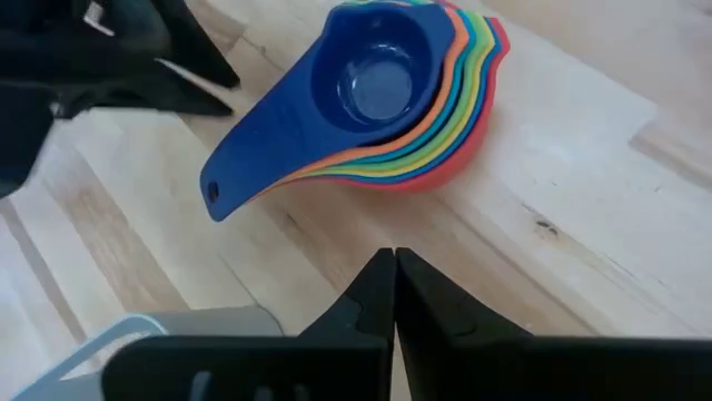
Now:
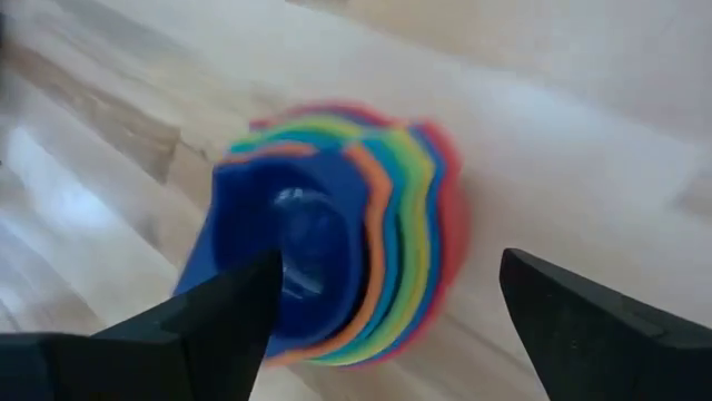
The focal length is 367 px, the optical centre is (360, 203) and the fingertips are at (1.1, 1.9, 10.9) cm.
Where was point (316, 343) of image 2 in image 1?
[377, 142]
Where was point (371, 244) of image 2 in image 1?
[445, 72]
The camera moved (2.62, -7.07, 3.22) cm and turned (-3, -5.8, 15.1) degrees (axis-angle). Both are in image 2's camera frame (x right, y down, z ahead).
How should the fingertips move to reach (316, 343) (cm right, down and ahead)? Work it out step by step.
Same point in image 1: (377, 142)
Lens distortion: small
With the camera's turn undone = (377, 142) rotated by (3, 5.8, -15.1) degrees = (395, 114)
Parallax in y = 114 - 343 = -229 px
Pixels from centre = 114 - 203 = -89 px
Depth = (focal length · move down - pixels from centre · move ahead) / parallax = (367 · (-7.07) - (-89) · 3.22) / (-229) = (-2594.69 - (-286.58)) / (-229) = -2308.11 / (-229) = 10.1 cm
Right of the camera = (x - centre x) · depth / focal length = (316 - 360) · 10.1 / 367 = -1.2 cm
Down from the camera = (y - centre y) · depth / focal length = (343 - 203) · 10.1 / 367 = 3.9 cm
Offset = (right, down, depth) - fingertips = (-1.2, 3.9, 10.1) - (1.1, 1.9, 10.9) = (-2.3, 2.0, -0.8) cm
Is that point where the fingertips would close? maybe
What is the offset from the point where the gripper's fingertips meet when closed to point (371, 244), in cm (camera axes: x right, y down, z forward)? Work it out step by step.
Same point in image 1: (445, 72)
Lens distortion: small
With the camera's turn undone = (445, 72) rotated by (3, 5.8, -15.1) degrees = (445, 23)
Parallax in y = 23 - 244 = -221 px
Pixels from centre = 23 - 203 = -180 px
Depth = (focal length · move down - pixels from centre · move ahead) / parallax = (367 · (-7.07) - (-180) · 3.22) / (-221) = (-2594.69 - (-579.6)) / (-221) = -2015.09 / (-221) = 9.1 cm
Right of the camera = (x - centre x) · depth / focal length = (371 - 360) · 9.1 / 367 = 0.3 cm
Down from the camera = (y - centre y) · depth / focal length = (244 - 203) · 9.1 / 367 = 1.0 cm
Offset = (right, down, depth) - fingertips = (0.3, 1.0, 9.1) - (1.1, 1.9, 10.9) = (-0.8, -0.9, -1.8) cm
Is that point where the fingertips would close? maybe
